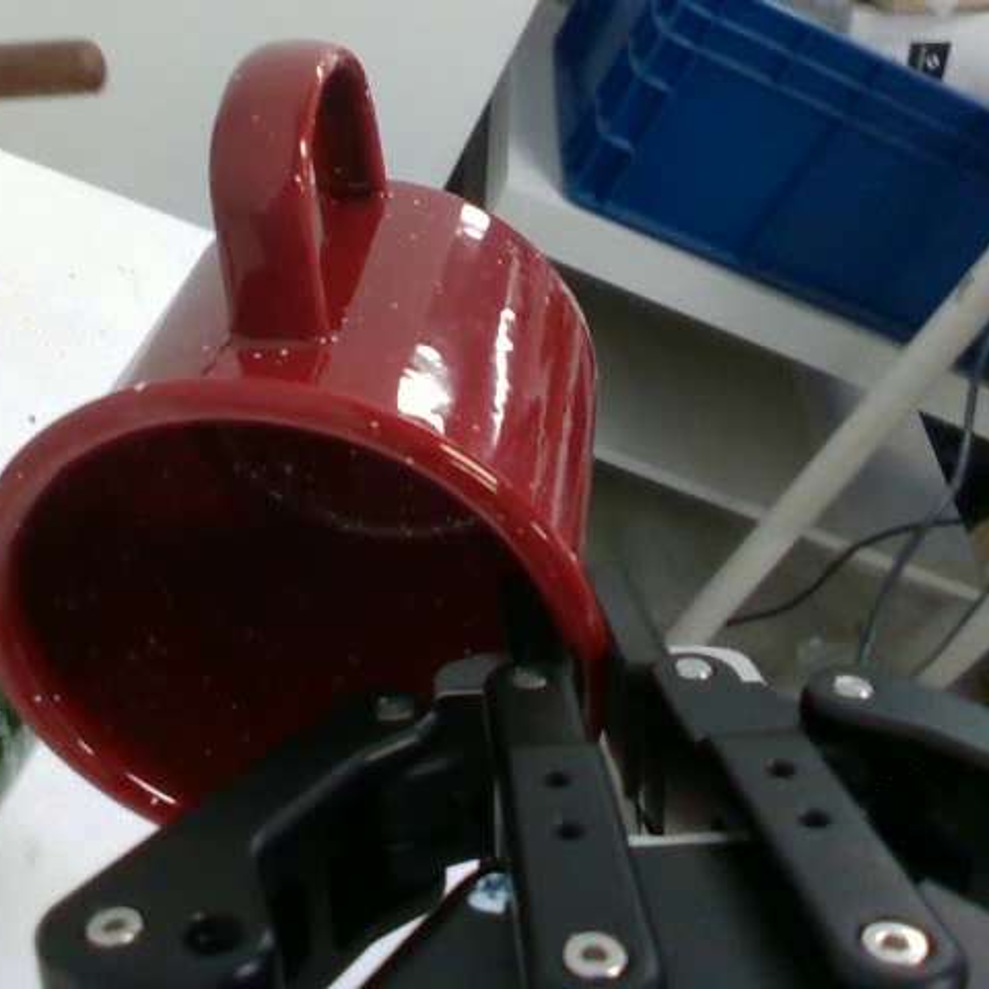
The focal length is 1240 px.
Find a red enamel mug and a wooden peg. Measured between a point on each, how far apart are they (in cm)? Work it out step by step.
Red enamel mug: pixel (196, 617), depth ≈ 22.6 cm
Wooden peg: pixel (56, 66), depth ≈ 20.0 cm
Gap across the image ≈ 9.3 cm
Depth gap = 22.6 - 20.0 = 2.6 cm
Straight-line distance = sqrt(gap across the image^2 + depth gap^2) = sqrt(9.3^2 + 2.6^2) = 9.7 cm
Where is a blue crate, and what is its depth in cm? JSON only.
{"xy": [732, 132], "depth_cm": 109.6}
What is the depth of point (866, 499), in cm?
150.3
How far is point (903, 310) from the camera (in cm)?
120.5
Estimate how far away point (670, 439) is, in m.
1.394
